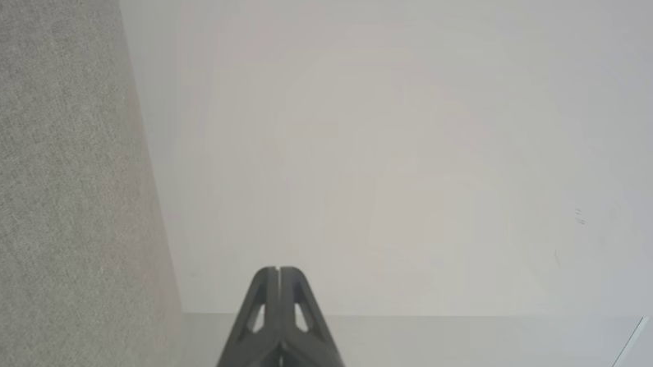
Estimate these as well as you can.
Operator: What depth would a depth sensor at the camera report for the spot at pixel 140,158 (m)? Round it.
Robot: 0.35m
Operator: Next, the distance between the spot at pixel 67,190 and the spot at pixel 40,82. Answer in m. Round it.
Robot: 0.06m
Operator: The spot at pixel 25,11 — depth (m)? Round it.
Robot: 0.19m
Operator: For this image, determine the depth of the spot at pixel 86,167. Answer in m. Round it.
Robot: 0.24m
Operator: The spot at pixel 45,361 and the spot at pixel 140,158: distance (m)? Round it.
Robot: 0.20m
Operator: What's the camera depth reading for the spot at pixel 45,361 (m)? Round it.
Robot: 0.19m
